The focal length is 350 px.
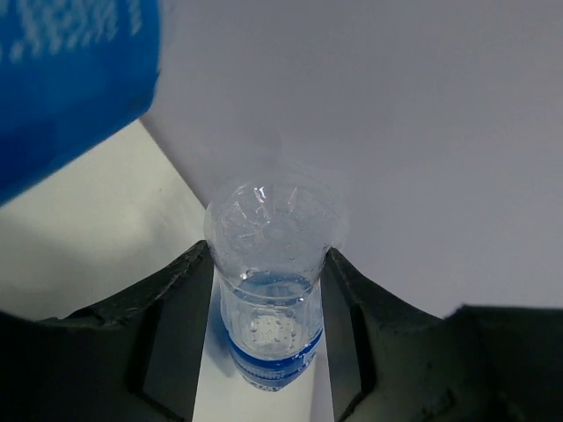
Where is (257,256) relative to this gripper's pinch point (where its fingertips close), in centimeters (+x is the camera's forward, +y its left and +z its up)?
(-0.2, 0.4, -0.1)

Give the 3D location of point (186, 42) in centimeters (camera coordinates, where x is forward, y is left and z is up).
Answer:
(12.1, 3.3, 6.0)

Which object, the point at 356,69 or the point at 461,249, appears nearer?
the point at 356,69

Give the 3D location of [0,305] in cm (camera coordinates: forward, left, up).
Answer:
(9.7, 8.0, -2.6)

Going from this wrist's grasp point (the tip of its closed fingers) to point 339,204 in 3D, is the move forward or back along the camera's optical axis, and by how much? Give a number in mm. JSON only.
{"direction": "forward", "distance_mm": 48}

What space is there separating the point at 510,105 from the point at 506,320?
0.415ft

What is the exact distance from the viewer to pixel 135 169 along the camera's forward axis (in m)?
0.15

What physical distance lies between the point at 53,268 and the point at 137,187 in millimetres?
51

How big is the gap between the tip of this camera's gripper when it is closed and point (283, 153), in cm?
5.0

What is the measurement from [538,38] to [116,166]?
0.15m

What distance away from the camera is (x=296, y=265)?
0.14m

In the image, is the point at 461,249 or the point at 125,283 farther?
the point at 461,249

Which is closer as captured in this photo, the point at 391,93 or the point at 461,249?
the point at 391,93

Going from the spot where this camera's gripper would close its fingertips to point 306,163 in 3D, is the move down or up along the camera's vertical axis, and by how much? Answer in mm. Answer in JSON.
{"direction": "up", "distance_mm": 42}

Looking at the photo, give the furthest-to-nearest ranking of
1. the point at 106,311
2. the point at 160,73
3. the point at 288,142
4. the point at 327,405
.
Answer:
the point at 327,405, the point at 288,142, the point at 160,73, the point at 106,311

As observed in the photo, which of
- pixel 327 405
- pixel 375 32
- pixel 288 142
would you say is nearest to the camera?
pixel 375 32

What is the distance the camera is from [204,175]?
191 mm

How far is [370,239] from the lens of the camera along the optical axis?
0.774 ft

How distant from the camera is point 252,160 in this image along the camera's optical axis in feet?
0.57

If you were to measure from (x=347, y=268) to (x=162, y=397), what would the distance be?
2.53 inches

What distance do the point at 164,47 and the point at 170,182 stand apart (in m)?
0.07

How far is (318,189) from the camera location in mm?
184

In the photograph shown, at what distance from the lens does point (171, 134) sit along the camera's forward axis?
16.3cm

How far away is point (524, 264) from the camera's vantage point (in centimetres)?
24.3

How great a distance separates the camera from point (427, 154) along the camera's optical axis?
157 millimetres

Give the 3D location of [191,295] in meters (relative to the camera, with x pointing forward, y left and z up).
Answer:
(0.111, 0.029, -0.026)
